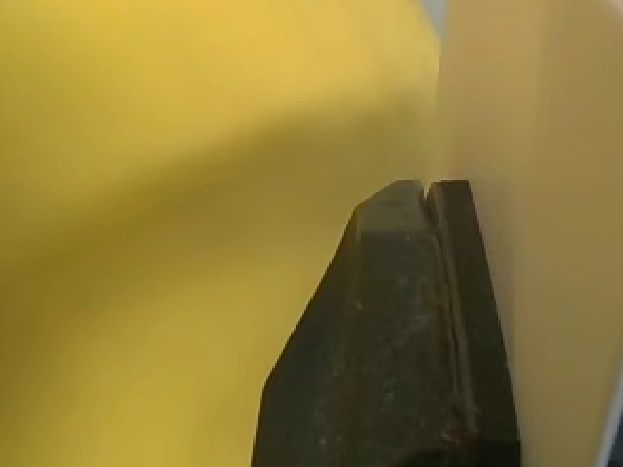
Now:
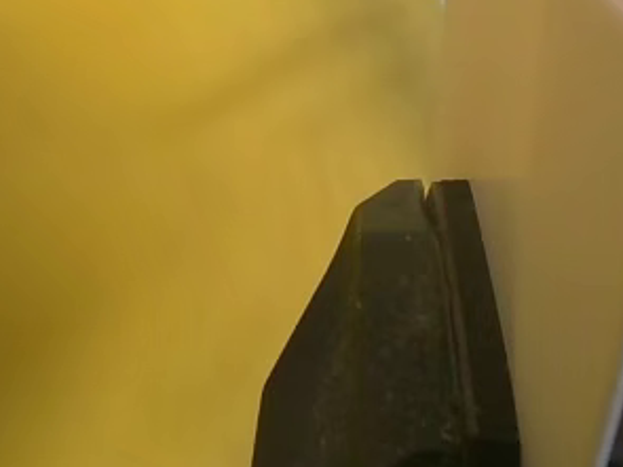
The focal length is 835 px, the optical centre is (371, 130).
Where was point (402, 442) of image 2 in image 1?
on the gripper
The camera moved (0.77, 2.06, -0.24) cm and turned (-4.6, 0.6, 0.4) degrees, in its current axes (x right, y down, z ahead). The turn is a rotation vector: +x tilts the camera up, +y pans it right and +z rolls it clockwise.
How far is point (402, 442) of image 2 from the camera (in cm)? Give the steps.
Match in image 1: it moves with the camera, so can't triangulate
Depth ≈ 5.6 cm
